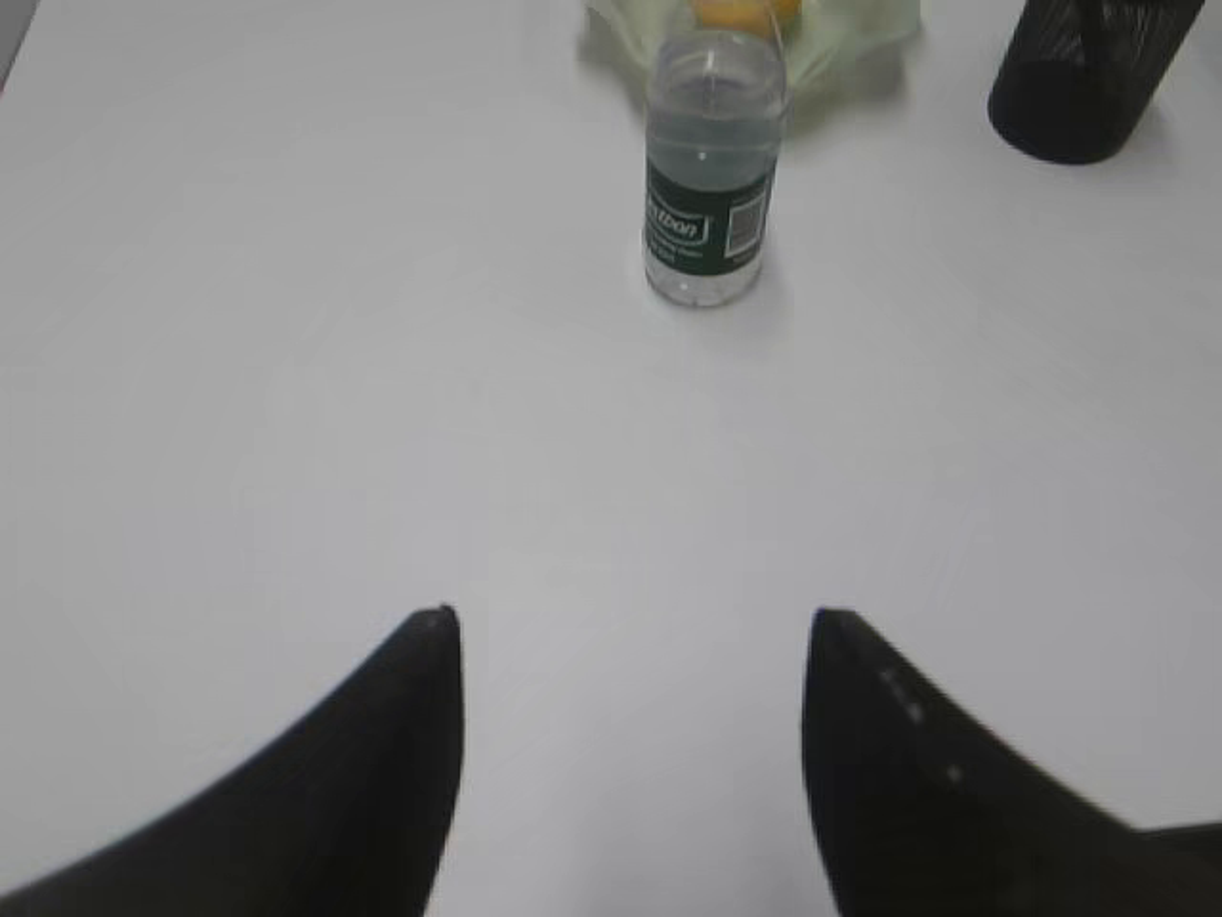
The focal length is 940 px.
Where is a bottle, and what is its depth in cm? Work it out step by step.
Pixel: (711, 172)
Edges: (645, 151), (777, 154)
Apparent span = √((777 − 645)² + (154 − 151)²) = 132 px
Actual span ≈ 5.5 cm
Depth = focal length × actual span / apparent span = 940 × 5.5 / 132 = 39.2 cm
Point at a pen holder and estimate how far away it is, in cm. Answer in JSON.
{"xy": [1081, 75], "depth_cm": 47.5}
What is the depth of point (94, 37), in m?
0.579
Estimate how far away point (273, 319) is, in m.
0.456
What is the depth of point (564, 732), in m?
0.346
